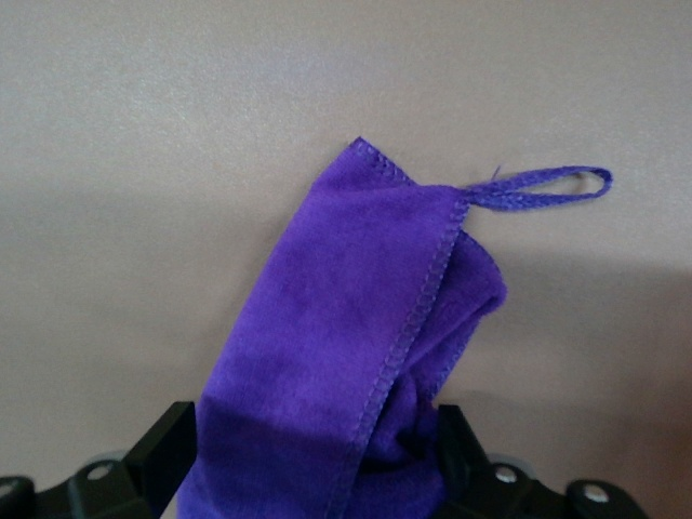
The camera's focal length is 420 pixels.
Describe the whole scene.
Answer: A folded purple cloth with stitched edges and a small hanging loop lies on a plain beige surface. Two black gripper fingers with metal screws reach in from the bottom corners, on either side of the cloth. Soft shadows fall across the surface, and the lower right has a brownish tint.
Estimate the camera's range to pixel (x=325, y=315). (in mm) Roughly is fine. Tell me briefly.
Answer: From the lens, pixel (x=325, y=315) is about 145 millimeters away.
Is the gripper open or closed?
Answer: Open, with its jaws apart
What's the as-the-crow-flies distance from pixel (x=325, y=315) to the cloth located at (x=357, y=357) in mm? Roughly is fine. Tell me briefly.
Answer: As the crow flies, pixel (x=325, y=315) to the cloth located at (x=357, y=357) is 18 millimeters.
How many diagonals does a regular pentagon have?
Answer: A regular pentagon has five diagonals.
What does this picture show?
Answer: It shows a folded purple cloth with a loop on a pale surface, between the black fingers of a gripper.
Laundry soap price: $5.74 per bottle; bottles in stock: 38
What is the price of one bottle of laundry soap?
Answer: One bottle of laundry soap costs $5.74.
